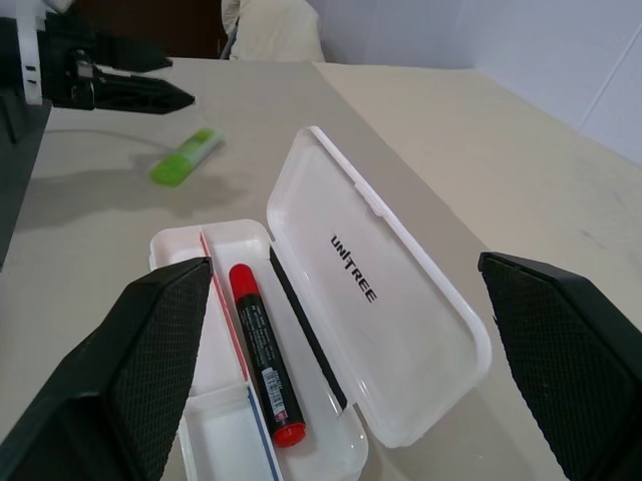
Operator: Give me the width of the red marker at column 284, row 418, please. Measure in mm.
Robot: 17 mm.
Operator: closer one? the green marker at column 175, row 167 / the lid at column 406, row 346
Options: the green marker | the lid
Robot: the lid
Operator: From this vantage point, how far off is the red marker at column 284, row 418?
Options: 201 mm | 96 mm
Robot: 201 mm
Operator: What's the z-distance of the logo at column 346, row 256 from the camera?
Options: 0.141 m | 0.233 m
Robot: 0.233 m
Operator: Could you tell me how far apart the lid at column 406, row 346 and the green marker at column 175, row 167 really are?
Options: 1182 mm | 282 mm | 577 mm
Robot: 282 mm
